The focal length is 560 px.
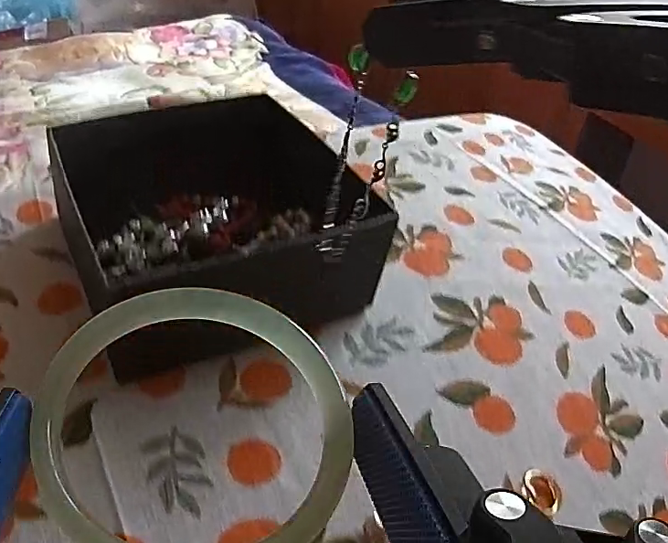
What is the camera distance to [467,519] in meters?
0.081

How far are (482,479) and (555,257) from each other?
175mm

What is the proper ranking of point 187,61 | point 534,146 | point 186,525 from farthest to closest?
1. point 187,61
2. point 534,146
3. point 186,525

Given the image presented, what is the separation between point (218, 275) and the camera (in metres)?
0.201

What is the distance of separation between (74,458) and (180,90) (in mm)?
1034

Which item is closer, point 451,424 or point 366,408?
point 366,408

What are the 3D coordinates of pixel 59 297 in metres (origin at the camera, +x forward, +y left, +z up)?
(0.242, 0.128, -0.013)

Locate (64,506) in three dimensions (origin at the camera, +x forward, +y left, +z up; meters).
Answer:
(0.099, 0.053, -0.050)

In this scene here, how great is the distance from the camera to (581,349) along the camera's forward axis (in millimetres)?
284

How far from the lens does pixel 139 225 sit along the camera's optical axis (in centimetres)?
26.9

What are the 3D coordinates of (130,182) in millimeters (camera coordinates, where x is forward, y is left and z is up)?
(288, 109, 49)

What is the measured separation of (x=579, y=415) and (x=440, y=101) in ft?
4.939

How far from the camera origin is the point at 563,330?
11.52 inches

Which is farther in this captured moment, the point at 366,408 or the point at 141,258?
the point at 141,258

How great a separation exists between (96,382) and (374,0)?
1.757 m

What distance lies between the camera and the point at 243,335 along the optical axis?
0.773 ft

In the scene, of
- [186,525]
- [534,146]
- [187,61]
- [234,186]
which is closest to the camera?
[186,525]

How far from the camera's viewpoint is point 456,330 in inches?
10.90

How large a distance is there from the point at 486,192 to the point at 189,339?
0.250 m

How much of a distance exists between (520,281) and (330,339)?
5.06 inches

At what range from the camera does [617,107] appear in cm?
9.4

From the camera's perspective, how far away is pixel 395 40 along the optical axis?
0.492 ft

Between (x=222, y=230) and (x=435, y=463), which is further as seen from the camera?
(x=222, y=230)
